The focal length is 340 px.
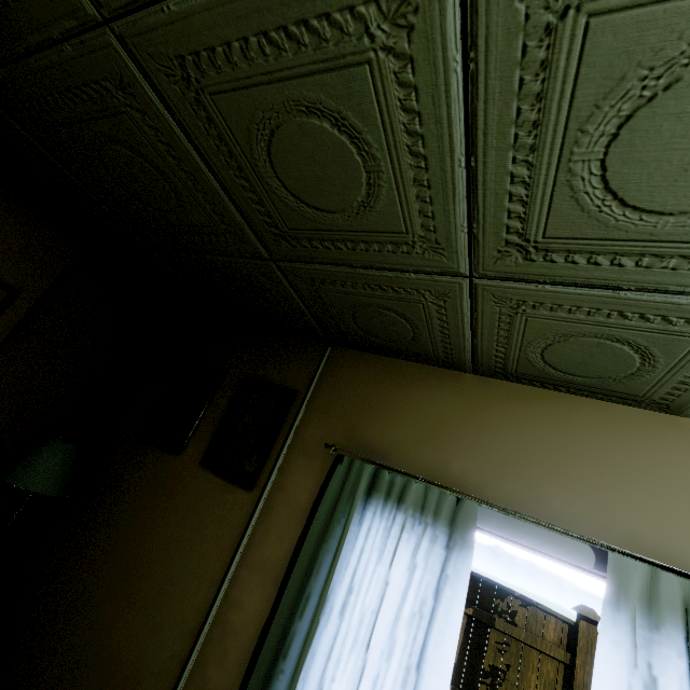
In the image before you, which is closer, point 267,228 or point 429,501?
point 267,228

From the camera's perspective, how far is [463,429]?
6.46ft

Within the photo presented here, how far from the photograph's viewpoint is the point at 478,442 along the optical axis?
6.27ft

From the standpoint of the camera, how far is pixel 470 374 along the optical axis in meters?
2.11

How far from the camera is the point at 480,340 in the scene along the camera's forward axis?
1744 millimetres

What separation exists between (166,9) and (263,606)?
2.47 meters

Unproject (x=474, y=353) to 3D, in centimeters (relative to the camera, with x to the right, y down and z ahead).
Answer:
(71, 4, 188)

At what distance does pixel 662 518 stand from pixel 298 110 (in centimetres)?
218

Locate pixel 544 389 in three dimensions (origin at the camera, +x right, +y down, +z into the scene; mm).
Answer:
(1123, 251, 1937)

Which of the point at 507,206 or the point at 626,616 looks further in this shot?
the point at 626,616

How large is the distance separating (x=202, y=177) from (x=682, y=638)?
8.55 feet

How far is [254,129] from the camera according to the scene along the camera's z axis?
44.8 inches

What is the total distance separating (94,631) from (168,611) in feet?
1.71

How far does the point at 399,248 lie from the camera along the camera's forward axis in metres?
1.38

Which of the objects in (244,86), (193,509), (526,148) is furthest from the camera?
(193,509)

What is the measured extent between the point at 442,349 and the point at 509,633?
5421 millimetres

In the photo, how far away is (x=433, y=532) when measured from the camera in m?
1.72

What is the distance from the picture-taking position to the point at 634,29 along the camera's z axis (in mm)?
634

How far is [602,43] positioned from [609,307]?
2.82 feet

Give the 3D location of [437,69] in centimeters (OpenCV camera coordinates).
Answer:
(21, -64, 80)

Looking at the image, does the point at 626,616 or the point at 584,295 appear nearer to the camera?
the point at 584,295

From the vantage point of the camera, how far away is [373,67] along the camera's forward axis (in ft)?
2.78

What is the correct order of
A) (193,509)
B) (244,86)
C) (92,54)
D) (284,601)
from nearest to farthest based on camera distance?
(244,86), (92,54), (284,601), (193,509)
